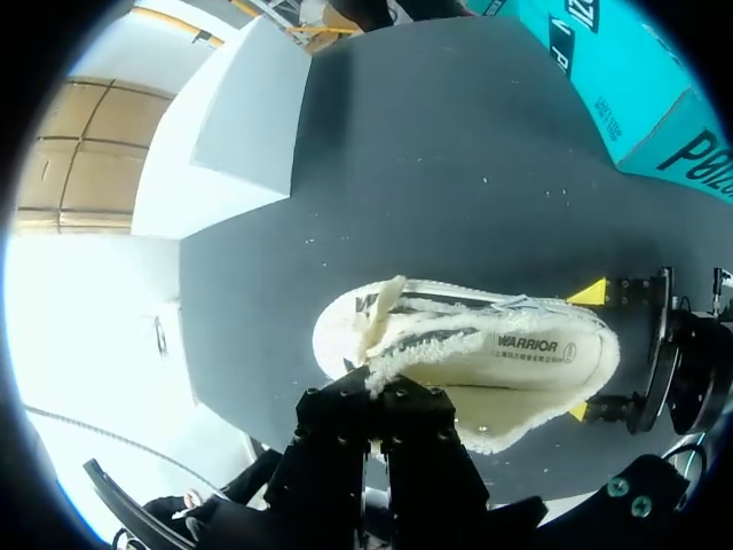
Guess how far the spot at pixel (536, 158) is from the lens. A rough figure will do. 17 cm.
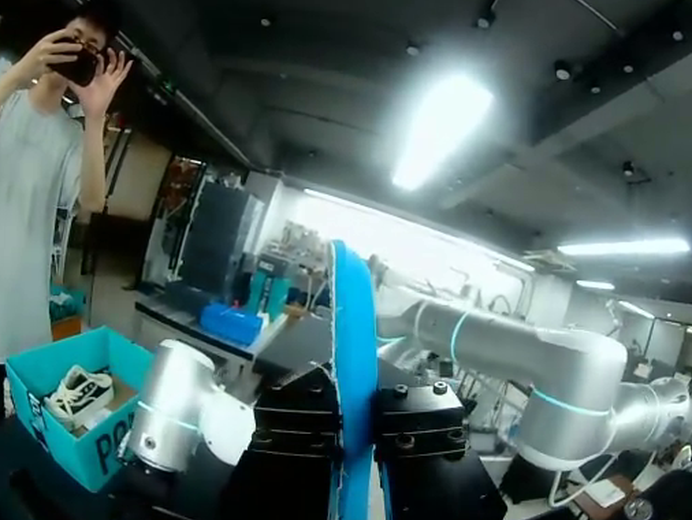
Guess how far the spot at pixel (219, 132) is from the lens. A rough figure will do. 371 cm.
